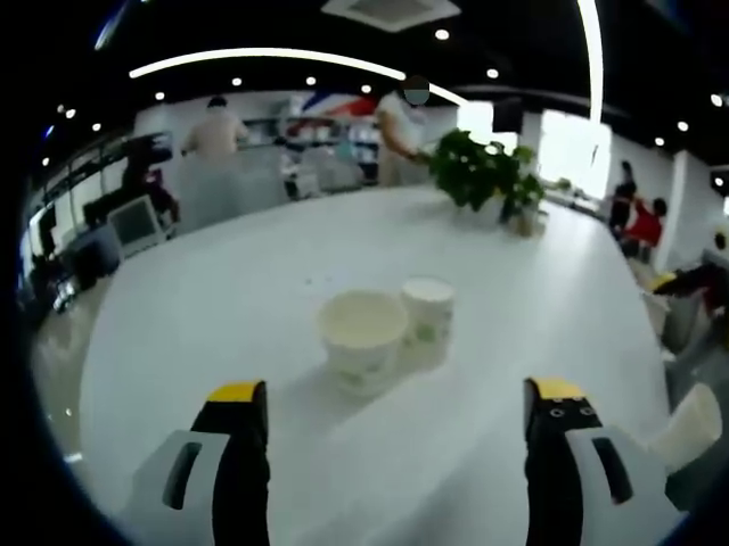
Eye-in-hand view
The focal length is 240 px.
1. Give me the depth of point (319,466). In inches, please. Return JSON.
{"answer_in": 5.8}
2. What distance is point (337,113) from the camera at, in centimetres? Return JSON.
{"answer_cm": 431.8}
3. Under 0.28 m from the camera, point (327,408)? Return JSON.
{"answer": true}
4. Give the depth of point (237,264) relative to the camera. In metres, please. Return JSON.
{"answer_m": 0.434}
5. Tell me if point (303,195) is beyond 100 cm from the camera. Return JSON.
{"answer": true}
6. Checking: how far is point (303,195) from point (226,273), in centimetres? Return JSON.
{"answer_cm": 210.0}
